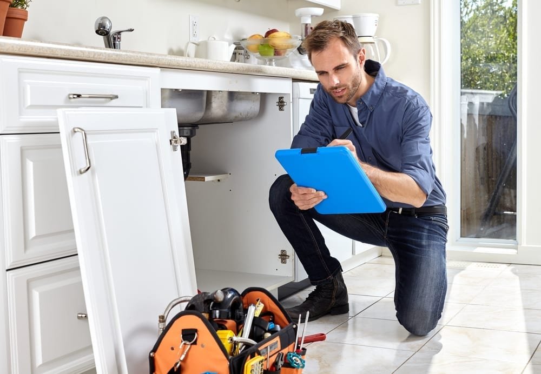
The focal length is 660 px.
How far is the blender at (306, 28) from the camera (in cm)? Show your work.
Opposite edges: (310, 7), (300, 69)
True size ≈ 31.4 cm
Apparent size = √((310 - 300)² + (69 - 7)²) = 63 px
Depth = focal length × true size / apparent size = 660 × 31.4 / 63 = 329.0 cm
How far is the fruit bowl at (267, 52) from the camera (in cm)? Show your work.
Opposite edges: (241, 45), (301, 42)
True size ≈ 25.6 cm
Apparent size = √((301 - 241)² + (45 - 42)²) = 60 px
Depth = focal length × true size / apparent size = 660 × 25.6 / 60 = 281.6 cm
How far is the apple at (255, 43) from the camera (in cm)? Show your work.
Opposite edges: (258, 33), (252, 53)
True size ≈ 8.6 cm
Apparent size = √((258 - 252)² + (53 - 33)²) = 21 px
Depth = focal length × true size / apparent size = 660 × 8.6 / 21 = 270.3 cm
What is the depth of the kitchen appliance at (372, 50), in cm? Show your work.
Opposite edges: (360, 43), (390, 43)
True size ≈ 15.5 cm
Apparent size = 390 - 360 = 30 px
Depth = focal length × true size / apparent size = 660 × 15.5 / 30 = 341.0 cm
